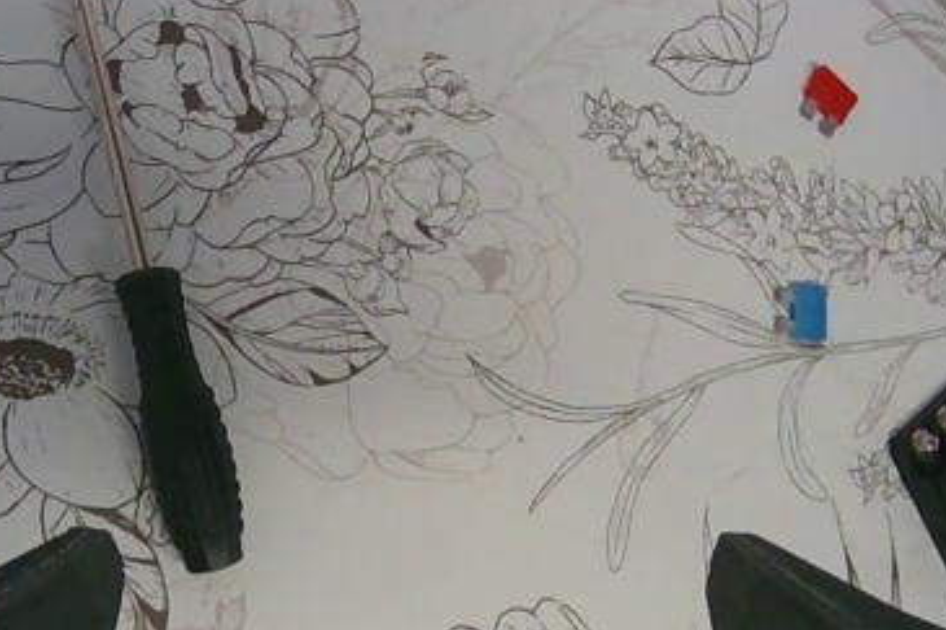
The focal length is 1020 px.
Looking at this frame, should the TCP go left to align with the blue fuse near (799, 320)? no
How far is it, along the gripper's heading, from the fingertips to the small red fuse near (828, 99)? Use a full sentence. Along where the gripper points, the separation between its tips and the small red fuse near (828, 99) is 22.5cm.
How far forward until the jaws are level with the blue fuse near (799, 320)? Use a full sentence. Only counting the approach direction, the blue fuse near (799, 320) is forward of the fingertip plane by 16.1cm.
